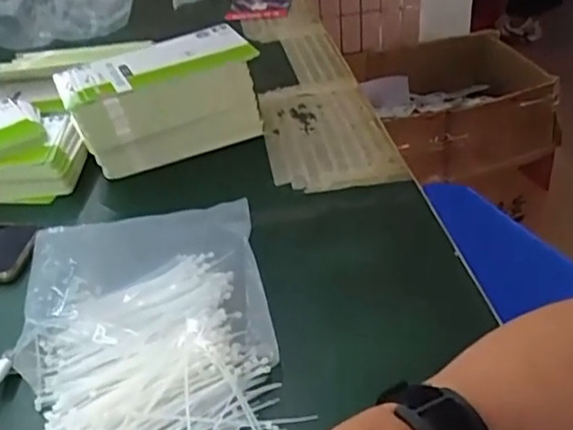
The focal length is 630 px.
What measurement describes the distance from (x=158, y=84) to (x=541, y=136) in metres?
0.927

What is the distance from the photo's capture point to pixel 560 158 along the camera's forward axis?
4.380ft

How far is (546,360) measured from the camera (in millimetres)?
326

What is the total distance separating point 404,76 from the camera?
137.3 cm

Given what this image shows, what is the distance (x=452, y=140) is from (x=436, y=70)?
21.6cm

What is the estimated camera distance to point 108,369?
42.4 cm

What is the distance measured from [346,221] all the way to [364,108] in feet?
0.617

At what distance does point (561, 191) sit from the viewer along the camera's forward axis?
138.7 centimetres

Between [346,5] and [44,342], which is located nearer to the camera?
[44,342]

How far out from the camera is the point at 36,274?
50.8 centimetres

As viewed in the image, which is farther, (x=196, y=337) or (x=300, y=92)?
(x=300, y=92)

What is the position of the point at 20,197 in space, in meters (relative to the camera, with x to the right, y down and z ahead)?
(-0.270, -0.017, 0.629)

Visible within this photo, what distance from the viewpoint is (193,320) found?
458 mm

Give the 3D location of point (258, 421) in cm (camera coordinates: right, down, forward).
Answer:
(-1.8, 13.3, 40.0)

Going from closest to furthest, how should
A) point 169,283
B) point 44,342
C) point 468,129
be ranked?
point 44,342 < point 169,283 < point 468,129

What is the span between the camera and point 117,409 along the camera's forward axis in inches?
15.62

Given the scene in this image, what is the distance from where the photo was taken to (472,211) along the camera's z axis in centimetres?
79.2

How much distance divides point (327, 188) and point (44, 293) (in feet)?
0.897

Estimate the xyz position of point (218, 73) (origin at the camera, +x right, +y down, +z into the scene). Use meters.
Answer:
(-0.065, -0.133, 0.593)

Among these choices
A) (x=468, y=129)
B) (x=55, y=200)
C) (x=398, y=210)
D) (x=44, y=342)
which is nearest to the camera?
(x=44, y=342)

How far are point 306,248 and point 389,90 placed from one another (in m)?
0.965

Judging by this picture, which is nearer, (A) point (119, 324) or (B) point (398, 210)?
(A) point (119, 324)

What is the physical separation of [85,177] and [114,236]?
0.110 meters
